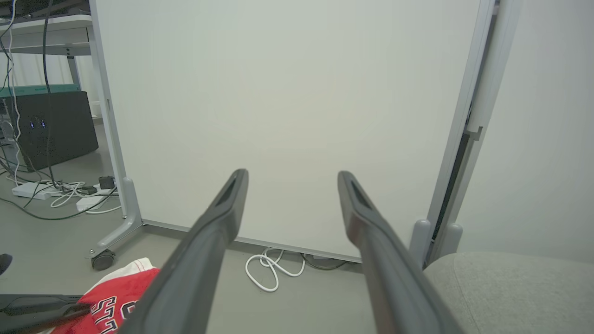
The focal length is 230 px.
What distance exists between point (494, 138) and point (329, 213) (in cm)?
44.5

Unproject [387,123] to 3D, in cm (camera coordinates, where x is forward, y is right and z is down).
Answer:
(55.0, 22.5, -10.4)

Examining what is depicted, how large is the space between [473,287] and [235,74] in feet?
2.071

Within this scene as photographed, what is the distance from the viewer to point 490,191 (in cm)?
55.0

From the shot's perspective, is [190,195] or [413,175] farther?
[190,195]

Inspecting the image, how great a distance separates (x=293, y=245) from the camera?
28.95 inches

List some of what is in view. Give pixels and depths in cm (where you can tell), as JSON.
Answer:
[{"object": "white cable", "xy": [272, 271]}, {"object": "black case", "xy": [52, 122], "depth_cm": 142.5}, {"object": "tall white partition panel", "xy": [288, 116], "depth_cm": 59.5}, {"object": "black caster", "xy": [103, 259], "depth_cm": 69.6}]

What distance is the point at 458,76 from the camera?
48.4 cm

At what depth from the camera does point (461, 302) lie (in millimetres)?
278

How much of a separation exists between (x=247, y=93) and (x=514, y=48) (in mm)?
602

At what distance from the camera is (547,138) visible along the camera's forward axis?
48.0cm

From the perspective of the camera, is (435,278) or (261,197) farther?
(261,197)

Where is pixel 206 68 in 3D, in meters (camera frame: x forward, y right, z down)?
(0.598, -0.233, -0.258)

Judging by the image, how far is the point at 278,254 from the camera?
800mm

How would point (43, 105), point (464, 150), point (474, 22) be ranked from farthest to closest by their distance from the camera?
point (43, 105) > point (464, 150) > point (474, 22)

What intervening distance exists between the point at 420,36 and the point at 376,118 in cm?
19.3

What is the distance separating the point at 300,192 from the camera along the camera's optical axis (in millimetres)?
665

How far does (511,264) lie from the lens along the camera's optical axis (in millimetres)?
312
